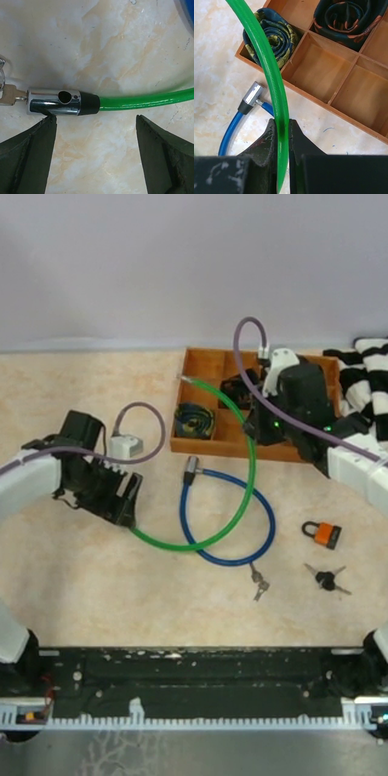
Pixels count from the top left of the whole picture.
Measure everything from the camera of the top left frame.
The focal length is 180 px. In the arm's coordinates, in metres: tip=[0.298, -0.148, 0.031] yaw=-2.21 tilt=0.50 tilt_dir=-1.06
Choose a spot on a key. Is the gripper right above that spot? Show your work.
Key: pixel (3, 96)
Spot straight below the gripper: (95, 117)
Error right in the picture ≈ -0.070 m
Error up in the picture ≈ 0.027 m
Picture right, in the arm's axes = (cos(yaw), sin(yaw)) = (cos(-2.21), sin(-2.21)) = (-0.597, -0.803)
Picture up, in the arm's axes = (-sin(yaw), cos(yaw)) = (0.803, -0.597)
Move = error right * picture right + error up * picture up = -0.070 * (-0.597, -0.803) + 0.027 * (0.803, -0.597) = (0.063, 0.040) m
Target = tip + move = (0.298, -0.148) + (0.063, 0.040) = (0.361, -0.108) m
Distance to move = sqrt(0.063^2 + 0.040^2) = 0.075 m
Lined up (within 0.02 m)? 0.075 >= 0.02, so no
